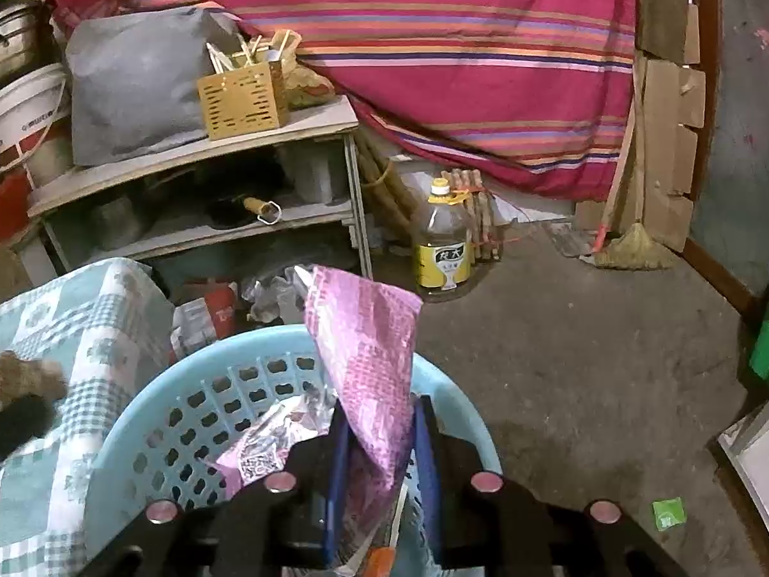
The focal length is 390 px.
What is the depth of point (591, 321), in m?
0.978
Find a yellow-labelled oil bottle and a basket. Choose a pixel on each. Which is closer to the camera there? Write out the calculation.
Yellow-labelled oil bottle: at (441, 230), depth ≈ 100.1 cm
Basket: at (243, 100), depth ≈ 62.3 cm
Depths: 62.3 < 100.1
Closer: basket
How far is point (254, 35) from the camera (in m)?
0.784
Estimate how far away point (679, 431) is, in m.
0.674
